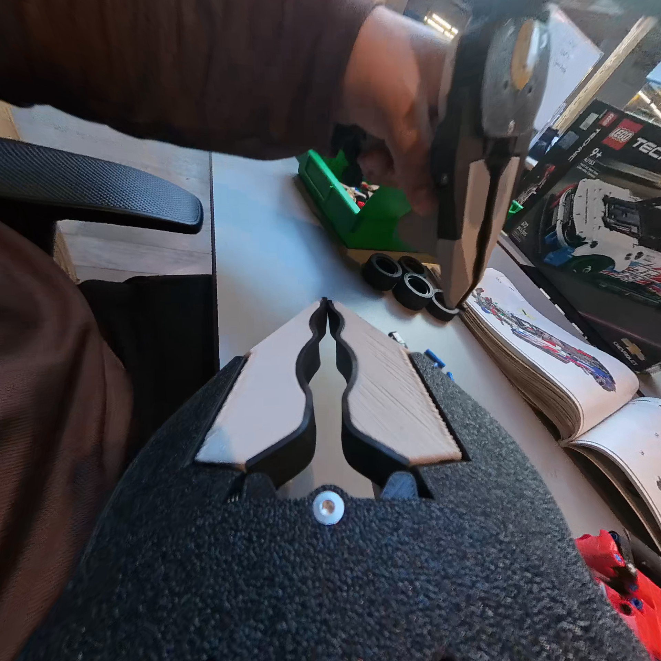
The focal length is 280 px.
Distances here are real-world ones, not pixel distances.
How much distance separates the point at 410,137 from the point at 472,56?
0.04 metres

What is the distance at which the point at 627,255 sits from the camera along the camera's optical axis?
1.564 feet

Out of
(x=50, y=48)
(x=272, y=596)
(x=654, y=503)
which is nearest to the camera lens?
(x=272, y=596)

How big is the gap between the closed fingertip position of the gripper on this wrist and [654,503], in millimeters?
322

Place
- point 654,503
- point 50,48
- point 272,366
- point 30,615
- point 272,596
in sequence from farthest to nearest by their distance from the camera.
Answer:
point 654,503 → point 50,48 → point 30,615 → point 272,366 → point 272,596

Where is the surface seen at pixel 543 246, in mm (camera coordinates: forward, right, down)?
(598, 459, -181)

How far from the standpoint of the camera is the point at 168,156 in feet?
5.28

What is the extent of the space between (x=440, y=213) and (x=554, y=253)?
583 mm

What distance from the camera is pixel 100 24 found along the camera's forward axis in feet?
0.52

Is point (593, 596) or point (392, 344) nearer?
point (593, 596)

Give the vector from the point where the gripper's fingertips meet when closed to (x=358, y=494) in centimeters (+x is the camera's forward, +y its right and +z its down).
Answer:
(2.3, 1.8, 11.8)

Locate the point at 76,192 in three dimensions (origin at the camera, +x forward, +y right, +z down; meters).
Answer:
(0.262, -0.240, -0.130)

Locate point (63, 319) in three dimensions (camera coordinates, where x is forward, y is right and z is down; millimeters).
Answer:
(169, -163, -6)

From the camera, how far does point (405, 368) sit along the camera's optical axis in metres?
0.09

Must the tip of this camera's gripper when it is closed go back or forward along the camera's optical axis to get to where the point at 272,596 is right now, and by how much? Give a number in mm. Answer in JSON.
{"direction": "back", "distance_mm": 111}

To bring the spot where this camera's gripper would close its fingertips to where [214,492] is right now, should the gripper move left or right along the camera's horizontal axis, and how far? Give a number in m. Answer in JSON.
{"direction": "left", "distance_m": 0.024}

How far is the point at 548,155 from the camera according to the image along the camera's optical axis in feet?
1.95

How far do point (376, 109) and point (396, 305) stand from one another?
0.19m

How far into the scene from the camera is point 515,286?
19.52 inches

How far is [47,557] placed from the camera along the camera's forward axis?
12.4cm

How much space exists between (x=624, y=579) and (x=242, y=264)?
1.132 feet

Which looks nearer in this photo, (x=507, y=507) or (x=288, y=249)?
(x=507, y=507)

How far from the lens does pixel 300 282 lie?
0.28 m

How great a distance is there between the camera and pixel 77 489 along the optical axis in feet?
0.48

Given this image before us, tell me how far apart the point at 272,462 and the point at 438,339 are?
0.28 m

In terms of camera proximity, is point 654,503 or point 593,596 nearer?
point 593,596

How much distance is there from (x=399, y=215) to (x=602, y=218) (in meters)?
0.46
